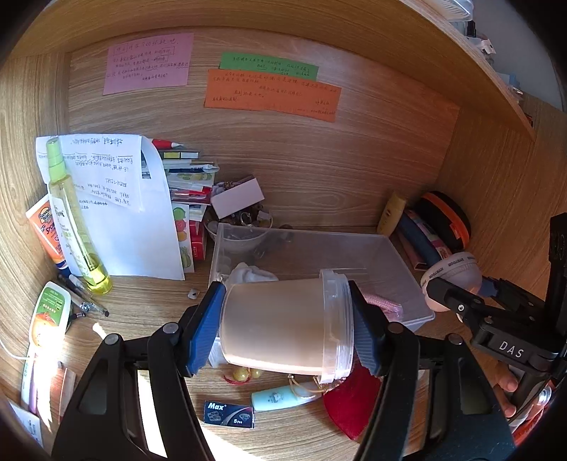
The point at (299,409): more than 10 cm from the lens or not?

Yep.

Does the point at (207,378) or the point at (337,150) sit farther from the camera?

I think the point at (337,150).

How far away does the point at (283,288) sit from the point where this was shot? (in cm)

Looks like 9.9 cm.

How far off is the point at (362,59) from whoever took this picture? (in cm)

25.9 cm from the camera.

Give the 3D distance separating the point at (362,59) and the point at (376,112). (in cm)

Close to 10.1 cm.

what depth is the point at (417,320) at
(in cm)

Roughly 19.6 cm.

